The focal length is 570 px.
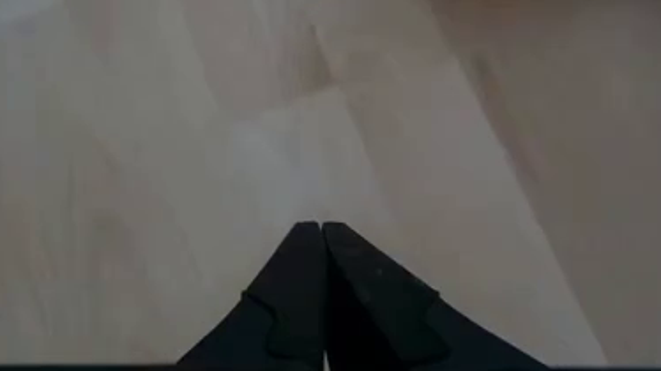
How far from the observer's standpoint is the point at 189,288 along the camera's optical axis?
20.0 cm

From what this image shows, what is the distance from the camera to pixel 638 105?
0.682ft

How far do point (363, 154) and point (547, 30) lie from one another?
0.261 feet

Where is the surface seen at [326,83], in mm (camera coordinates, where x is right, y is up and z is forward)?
(-2, 37, 210)

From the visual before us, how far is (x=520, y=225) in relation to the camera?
20.2cm

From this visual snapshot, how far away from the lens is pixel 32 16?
0.215 meters

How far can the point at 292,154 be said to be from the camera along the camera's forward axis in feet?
0.677

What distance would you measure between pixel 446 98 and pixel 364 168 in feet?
0.126

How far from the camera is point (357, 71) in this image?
0.210 meters

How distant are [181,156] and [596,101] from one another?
14.7 cm

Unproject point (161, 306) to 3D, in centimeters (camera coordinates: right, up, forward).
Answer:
(-5.9, -4.2, 19.9)

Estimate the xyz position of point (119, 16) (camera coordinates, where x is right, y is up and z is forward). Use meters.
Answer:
(-0.083, 0.066, 0.215)

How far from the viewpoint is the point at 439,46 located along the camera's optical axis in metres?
0.211

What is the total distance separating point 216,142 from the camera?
0.207 metres

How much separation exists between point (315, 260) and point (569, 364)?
0.141 m

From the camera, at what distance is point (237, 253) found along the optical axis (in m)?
0.202

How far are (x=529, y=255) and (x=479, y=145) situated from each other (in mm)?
40

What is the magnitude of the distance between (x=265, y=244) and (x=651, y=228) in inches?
5.02
